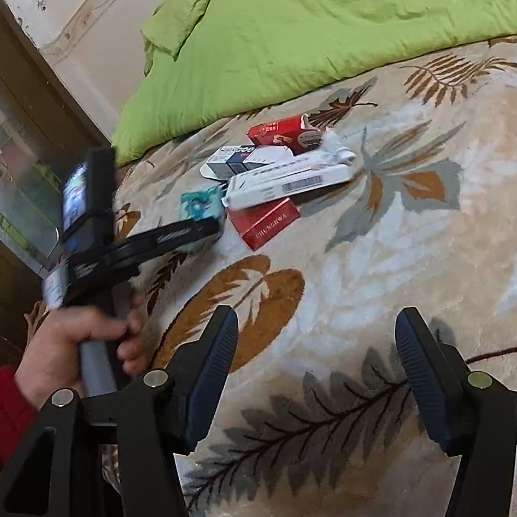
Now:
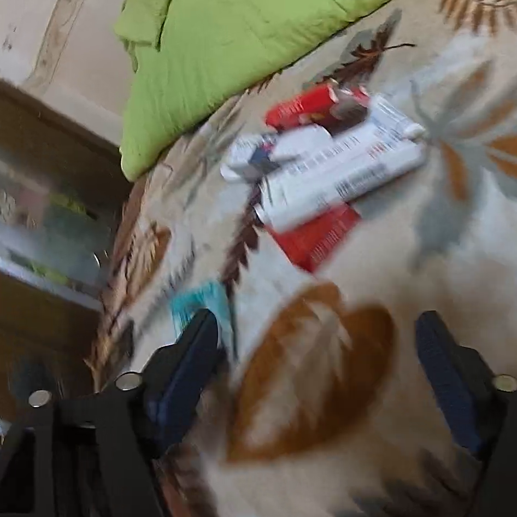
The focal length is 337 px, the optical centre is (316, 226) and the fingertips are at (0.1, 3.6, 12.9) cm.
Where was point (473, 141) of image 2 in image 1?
[394, 173]
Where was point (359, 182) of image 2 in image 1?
[302, 186]
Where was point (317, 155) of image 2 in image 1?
[277, 165]
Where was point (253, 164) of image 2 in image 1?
[228, 165]
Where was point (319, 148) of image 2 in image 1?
[281, 161]
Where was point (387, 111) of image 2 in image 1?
[335, 142]
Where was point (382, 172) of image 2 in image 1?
[318, 182]
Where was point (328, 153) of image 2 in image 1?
[285, 164]
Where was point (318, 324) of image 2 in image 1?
[249, 285]
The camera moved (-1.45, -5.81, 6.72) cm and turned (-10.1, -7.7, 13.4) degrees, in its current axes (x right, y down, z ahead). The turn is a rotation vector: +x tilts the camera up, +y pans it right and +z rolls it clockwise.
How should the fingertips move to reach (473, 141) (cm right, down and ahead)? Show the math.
Match in image 1: (394, 173)
Lens distortion: too large to triangulate
Estimated depth ≈ 19.3 cm
Right of the camera ≈ 10.0 cm
Down from the camera ≈ -5.4 cm
Offset = (right, down, depth) − fingertips = (10.0, -5.4, 19.3) − (0.1, 3.6, 12.9) = (9.9, -9.0, 6.4) cm
Between the fingers? no
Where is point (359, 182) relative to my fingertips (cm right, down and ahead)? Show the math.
Match in image 1: (302, 186)
Lens distortion: small
With the camera's turn undone = (302, 186) rotated by (10.1, 7.7, -13.4) degrees = (331, 123)
Shift in y = 123 − 182 = -59 px
Pixels from centre = 123 − 226 = -103 px
Depth = (focal length × move down − pixels from centre × move ahead) / shift = (337 × (-5.81) − (-103) × 6.72) / (-59) = (-1957.97 − (-692.16)) / (-59) = -1265.81 / (-59) = 21.5 cm
Right of the camera = (x − centre x) × depth / focal length = (359 − 316) × 21.5 / 337 = 2.7 cm
Down from the camera = (y − centre y) × depth / focal length = (182 − 226) × 21.5 / 337 = -2.8 cm
Offset = (right, down, depth) − fingertips = (2.7, -2.8, 21.5) − (0.1, 3.6, 12.9) = (2.6, -6.4, 8.6) cm
Between the fingers? no
